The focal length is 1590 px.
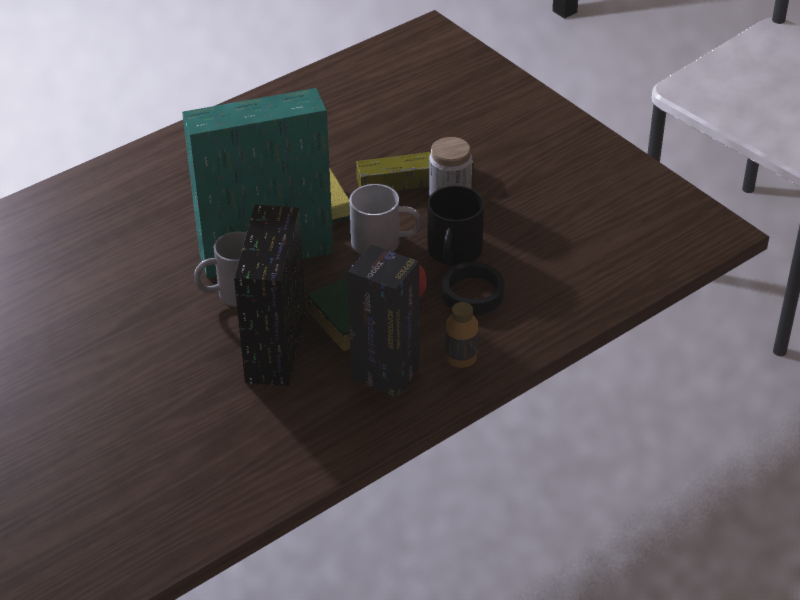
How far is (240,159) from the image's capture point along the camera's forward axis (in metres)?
2.35

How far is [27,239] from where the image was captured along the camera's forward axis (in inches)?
100.64

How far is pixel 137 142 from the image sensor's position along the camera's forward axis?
9.001 feet

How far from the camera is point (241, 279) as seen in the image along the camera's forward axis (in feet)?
7.14

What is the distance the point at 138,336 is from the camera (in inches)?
94.06

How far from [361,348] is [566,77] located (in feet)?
6.38

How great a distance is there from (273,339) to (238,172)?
278 millimetres

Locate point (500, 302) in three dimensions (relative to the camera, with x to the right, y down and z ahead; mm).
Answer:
(153, 4, 2432)

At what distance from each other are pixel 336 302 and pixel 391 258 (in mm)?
215

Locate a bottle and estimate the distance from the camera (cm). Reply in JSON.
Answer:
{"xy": [461, 336], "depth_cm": 229.2}

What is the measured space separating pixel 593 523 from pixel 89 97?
178.4 cm

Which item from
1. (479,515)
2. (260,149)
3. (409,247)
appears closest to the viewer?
(260,149)

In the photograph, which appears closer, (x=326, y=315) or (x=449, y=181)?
(x=326, y=315)

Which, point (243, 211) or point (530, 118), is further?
point (530, 118)

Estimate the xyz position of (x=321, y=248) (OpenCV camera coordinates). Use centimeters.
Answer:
(-12.4, -8.1, 251.1)

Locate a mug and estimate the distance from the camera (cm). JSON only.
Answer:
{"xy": [455, 225], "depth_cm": 244.6}

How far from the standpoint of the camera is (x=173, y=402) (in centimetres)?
228.8

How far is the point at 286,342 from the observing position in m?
2.25

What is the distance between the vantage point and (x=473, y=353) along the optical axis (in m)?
2.33
